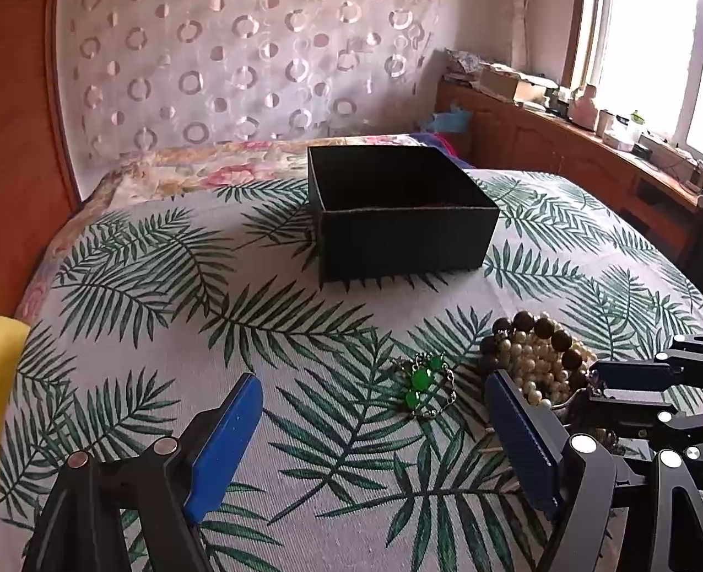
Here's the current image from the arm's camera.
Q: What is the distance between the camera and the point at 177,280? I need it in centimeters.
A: 23.4 cm
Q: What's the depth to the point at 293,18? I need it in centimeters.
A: 147.5 cm
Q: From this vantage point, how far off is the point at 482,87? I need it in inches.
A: 64.5 in
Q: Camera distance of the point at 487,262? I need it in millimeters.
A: 265 mm
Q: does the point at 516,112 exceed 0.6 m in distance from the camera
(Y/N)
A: Y
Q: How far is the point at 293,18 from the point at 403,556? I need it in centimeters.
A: 216.8 cm
